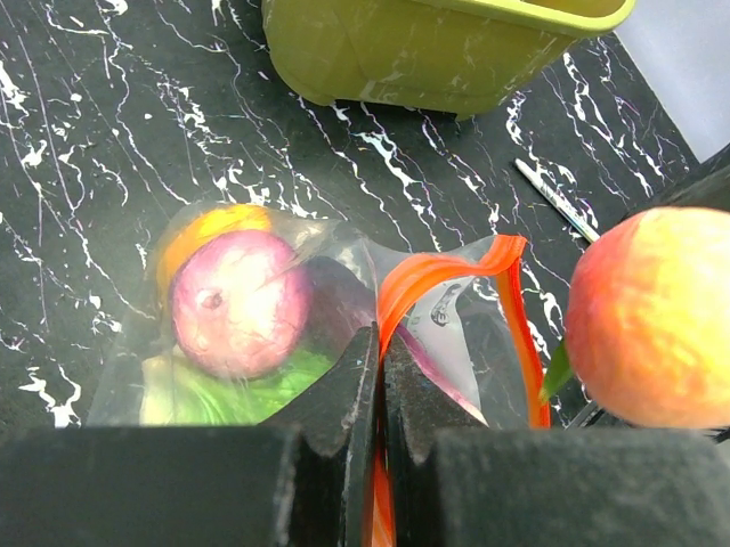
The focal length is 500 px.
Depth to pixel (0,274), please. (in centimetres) It's 32.5 centimetres away.
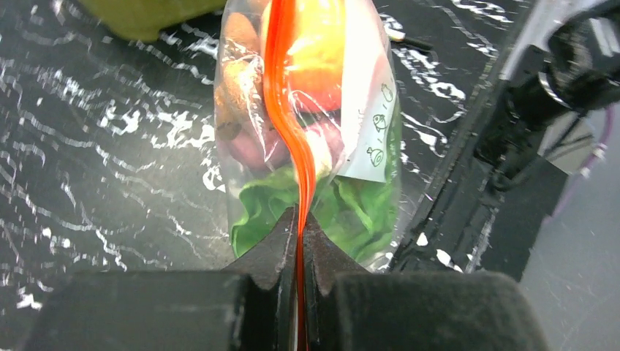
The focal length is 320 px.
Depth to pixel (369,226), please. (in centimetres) It's 17.7 centimetres away.
